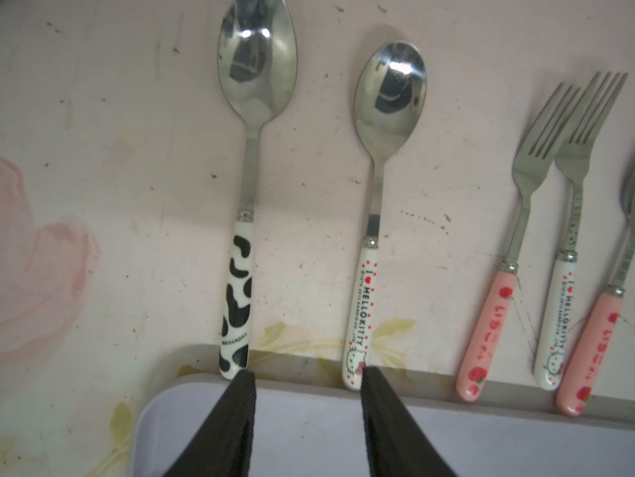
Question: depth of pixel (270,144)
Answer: 0.142 meters.

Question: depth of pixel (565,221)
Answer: 0.174 meters.

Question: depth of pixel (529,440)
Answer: 0.199 meters.

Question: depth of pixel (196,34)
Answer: 0.128 meters.

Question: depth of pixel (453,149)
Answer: 0.156 meters.

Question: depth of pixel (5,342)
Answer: 0.141 meters.

